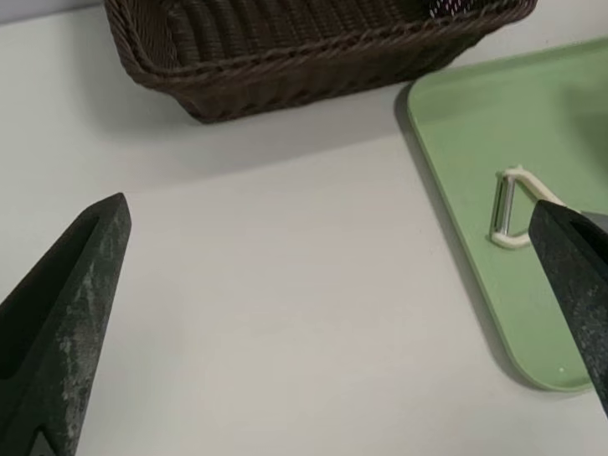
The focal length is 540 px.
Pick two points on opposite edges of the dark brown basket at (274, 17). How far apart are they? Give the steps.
Real span: about 27.0 cm
Edge pixels: (110, 23), (507, 23)
Span in the image = 507 - 110 = 397 px
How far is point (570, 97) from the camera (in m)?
0.455
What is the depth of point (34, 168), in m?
0.437
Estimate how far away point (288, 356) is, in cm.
37.0
